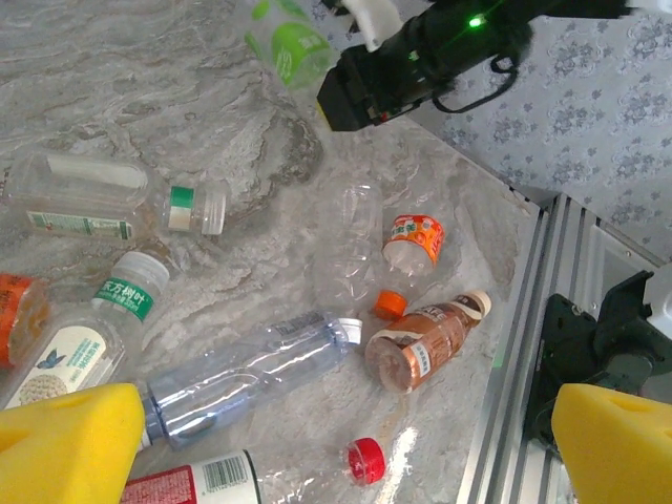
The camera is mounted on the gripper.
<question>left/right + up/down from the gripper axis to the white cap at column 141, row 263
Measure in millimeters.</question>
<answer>In the tool frame, pointing the fingers straight at the white cap at column 141, row 263 calls for a shift of 160 mm to the left and 73 mm down.</answer>
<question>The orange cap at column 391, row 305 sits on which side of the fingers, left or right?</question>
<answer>Right, as far as I can tell.</answer>
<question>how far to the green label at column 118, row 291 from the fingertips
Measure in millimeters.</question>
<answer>roughly 266 mm</answer>
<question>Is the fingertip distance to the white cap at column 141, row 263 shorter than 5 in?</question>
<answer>no</answer>
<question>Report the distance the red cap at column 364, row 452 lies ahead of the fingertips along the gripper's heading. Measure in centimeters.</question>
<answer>14.7 cm from the fingertips.</answer>
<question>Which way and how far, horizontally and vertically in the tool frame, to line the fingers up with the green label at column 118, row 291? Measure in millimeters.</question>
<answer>Shift 168 mm to the left and 84 mm down.</answer>
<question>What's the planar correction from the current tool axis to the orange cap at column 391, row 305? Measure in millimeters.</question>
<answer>To center the orange cap at column 391, row 305 on the tool axis, the gripper moves 44 mm to the right and 149 mm down.</answer>
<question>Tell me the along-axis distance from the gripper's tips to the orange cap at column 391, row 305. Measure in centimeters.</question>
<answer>27.4 cm or so.</answer>
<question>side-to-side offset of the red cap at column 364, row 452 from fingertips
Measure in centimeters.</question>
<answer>From here, 1.5 cm to the right.</answer>
